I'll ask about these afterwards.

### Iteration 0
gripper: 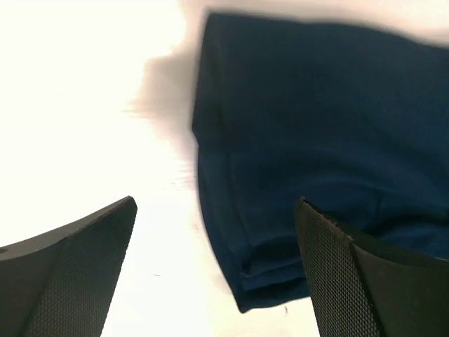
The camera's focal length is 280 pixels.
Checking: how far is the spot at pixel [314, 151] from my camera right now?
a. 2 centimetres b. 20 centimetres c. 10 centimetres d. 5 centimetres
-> b. 20 centimetres

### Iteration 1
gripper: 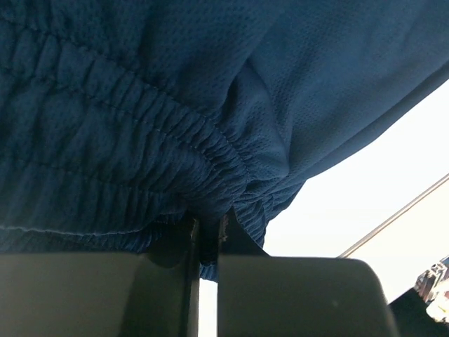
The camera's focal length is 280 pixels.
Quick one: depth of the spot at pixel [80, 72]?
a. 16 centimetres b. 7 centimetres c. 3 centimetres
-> b. 7 centimetres
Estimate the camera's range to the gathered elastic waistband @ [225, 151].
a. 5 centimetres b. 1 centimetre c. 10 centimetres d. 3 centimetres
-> c. 10 centimetres
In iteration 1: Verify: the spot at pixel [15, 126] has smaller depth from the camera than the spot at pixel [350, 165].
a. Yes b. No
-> a. Yes
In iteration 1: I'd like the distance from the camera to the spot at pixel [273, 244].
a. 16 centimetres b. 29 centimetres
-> b. 29 centimetres
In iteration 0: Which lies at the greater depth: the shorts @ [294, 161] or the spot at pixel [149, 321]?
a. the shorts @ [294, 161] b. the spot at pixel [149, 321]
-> b. the spot at pixel [149, 321]
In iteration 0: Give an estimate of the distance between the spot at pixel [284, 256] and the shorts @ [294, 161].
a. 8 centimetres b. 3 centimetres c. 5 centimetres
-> a. 8 centimetres
